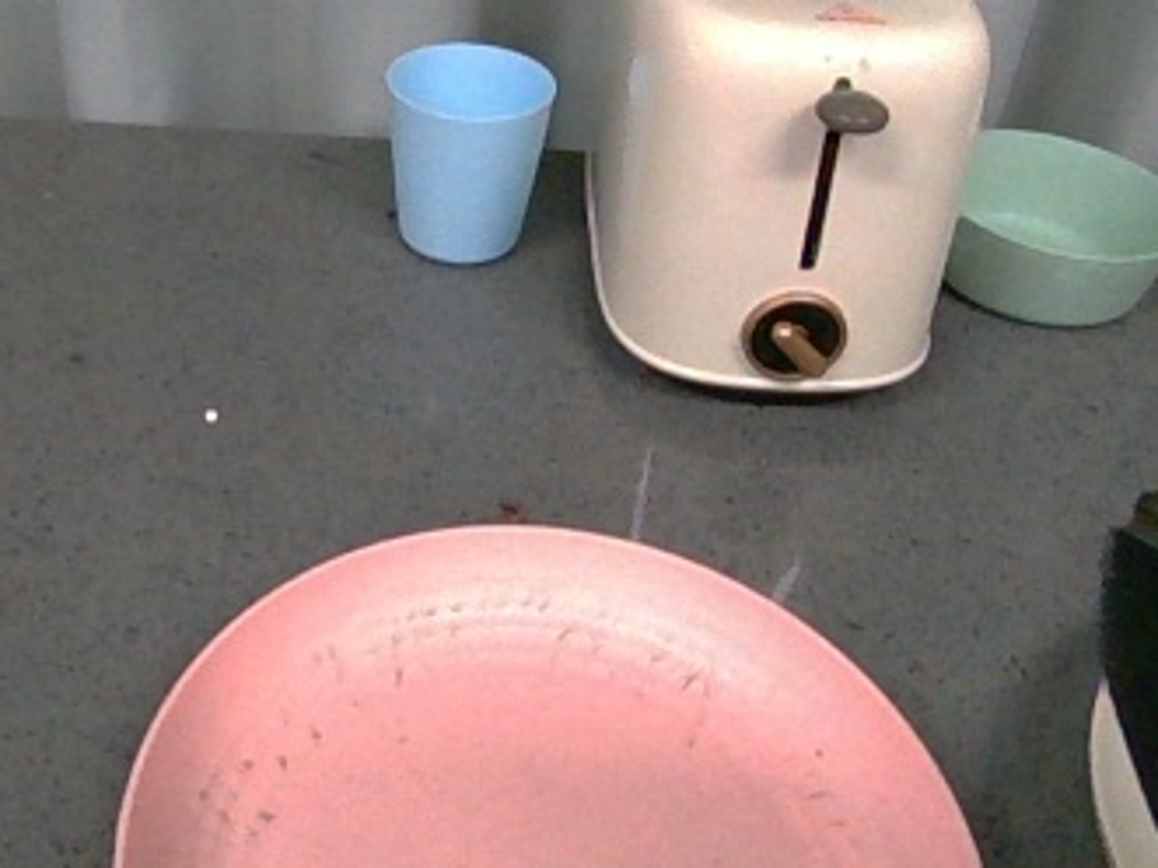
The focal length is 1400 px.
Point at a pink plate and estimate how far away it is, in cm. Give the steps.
Pixel: (509, 799)
Edges: (127, 798), (953, 798)
Size in the image = 953 - 127 = 826 px
Actual size ≈ 22.6 cm
Distance = focal length · actual size / size in the image = 1400 · 22.6 / 826 = 38.3 cm
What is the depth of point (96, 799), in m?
0.405
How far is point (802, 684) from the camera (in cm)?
42.4
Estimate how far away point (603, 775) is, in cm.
41.4
